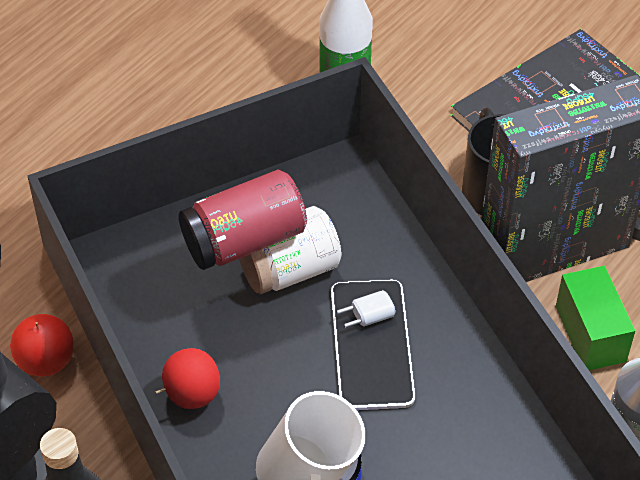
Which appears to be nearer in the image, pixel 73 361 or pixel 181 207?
pixel 73 361

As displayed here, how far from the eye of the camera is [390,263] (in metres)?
1.693

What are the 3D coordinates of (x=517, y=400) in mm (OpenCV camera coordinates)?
(204, 166, 1584)

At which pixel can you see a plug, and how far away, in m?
(370, 309), 1.619 m

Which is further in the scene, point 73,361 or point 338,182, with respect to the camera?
point 338,182

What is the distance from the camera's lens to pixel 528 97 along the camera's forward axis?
1829mm

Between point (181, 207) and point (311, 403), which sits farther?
point (181, 207)

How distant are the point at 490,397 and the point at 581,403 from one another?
0.407 feet

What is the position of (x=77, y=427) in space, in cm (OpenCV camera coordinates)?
(-24.7, 19.1, 156.6)

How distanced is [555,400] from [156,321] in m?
0.430

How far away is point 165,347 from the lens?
1.623m

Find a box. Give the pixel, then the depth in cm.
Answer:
(566, 179), 155.9 cm

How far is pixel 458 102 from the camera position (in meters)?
1.824

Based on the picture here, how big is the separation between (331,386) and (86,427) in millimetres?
255

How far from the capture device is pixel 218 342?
5.339 ft

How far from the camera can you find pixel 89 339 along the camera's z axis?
5.324ft

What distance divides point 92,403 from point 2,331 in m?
0.138

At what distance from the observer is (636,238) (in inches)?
67.55

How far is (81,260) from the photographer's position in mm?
1694
